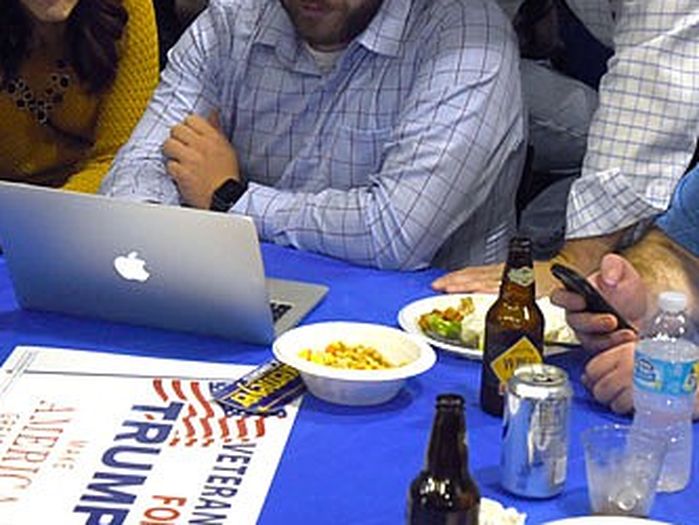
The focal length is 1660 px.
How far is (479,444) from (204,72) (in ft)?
3.91

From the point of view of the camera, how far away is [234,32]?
2.96m

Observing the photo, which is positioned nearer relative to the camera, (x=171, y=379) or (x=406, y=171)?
(x=171, y=379)

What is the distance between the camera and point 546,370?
6.18 ft

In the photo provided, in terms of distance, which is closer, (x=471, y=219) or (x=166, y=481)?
(x=166, y=481)

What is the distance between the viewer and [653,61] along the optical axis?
107 inches

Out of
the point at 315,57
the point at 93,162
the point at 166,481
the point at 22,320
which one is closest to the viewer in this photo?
the point at 166,481

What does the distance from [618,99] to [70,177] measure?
1241mm

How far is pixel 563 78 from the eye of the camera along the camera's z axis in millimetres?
3755

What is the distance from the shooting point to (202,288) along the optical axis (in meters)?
2.25

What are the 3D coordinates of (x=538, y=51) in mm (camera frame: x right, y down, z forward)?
(485, -541, 4231)

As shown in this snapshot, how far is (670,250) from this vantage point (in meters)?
2.59

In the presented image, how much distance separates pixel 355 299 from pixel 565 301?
0.39 meters

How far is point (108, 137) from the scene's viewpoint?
3445mm

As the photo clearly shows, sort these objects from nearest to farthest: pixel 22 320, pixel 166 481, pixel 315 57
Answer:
pixel 166 481 < pixel 22 320 < pixel 315 57

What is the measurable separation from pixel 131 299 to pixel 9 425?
0.33 meters

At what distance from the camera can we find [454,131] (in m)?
2.74

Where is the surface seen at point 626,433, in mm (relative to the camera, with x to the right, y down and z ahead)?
(313, 193, 1880)

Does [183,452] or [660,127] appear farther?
[660,127]

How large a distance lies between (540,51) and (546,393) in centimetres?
250

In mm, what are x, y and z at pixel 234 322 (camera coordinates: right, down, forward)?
(-158, 81, 2280)

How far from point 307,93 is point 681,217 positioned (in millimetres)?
707

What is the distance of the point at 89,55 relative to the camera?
3.41 meters
